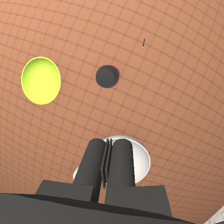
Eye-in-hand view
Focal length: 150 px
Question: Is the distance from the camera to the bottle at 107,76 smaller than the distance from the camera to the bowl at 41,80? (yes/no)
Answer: Yes.

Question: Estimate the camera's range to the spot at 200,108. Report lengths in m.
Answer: Approximately 0.35 meters.

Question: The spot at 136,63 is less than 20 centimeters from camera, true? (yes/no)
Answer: No.

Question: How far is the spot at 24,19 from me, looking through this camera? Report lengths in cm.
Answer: Approximately 31 centimeters.

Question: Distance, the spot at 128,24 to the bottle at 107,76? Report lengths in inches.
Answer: Approximately 6 inches.

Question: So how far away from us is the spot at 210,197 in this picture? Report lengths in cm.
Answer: Approximately 45 centimeters.

